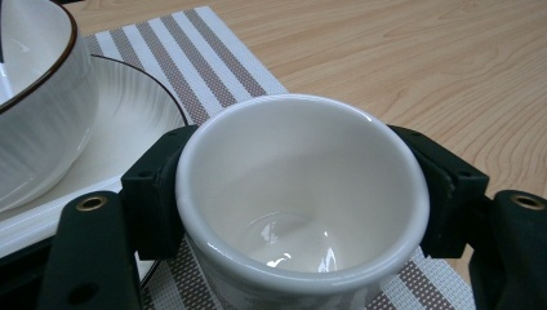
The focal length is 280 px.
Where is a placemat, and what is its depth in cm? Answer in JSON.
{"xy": [183, 47], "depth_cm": 23.5}
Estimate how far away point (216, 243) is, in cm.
6.3
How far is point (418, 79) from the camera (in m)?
0.225
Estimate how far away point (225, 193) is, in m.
0.102
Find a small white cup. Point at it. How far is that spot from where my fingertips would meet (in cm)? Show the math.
Where the fingertips would meet: at (286, 143), depth ≈ 10.8 cm
Small white cup: at (302, 198), depth ≈ 12.0 cm
Forward = object depth − fingertip depth = 12.0 − 10.8 = 1.2 cm
Right of the fingertips ≈ 0.8 cm
Down from the fingertips ≈ 2.3 cm
Distance = √(forward² + right² + down²) = √(1.2² + 0.8² + 2.3²) = 2.7 cm
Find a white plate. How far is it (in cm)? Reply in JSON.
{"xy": [139, 110], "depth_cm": 16.8}
